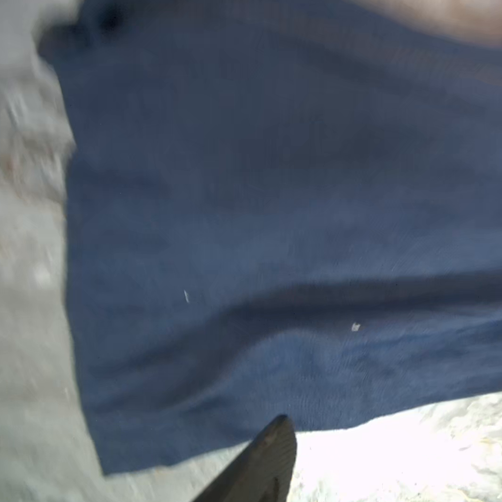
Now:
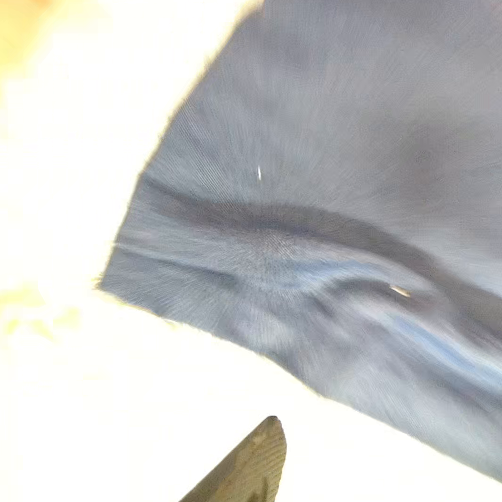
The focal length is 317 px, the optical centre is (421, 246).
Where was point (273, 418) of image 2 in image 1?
on the gripper
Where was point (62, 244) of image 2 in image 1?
out of view
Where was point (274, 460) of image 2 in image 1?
on the gripper
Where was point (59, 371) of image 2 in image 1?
out of view
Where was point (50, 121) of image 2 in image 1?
out of view
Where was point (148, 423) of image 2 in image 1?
out of view
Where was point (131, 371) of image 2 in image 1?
out of view
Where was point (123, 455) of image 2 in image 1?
out of view
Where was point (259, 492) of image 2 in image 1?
on the gripper
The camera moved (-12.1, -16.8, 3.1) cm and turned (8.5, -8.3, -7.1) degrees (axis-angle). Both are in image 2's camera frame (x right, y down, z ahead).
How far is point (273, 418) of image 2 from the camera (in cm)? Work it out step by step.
Same point in image 1: it moves with the camera, so can't triangulate
Depth ≈ 9.2 cm
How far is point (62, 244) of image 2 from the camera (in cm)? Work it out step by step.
Same point in image 1: out of view, so can't triangulate
Depth ≈ 19.0 cm
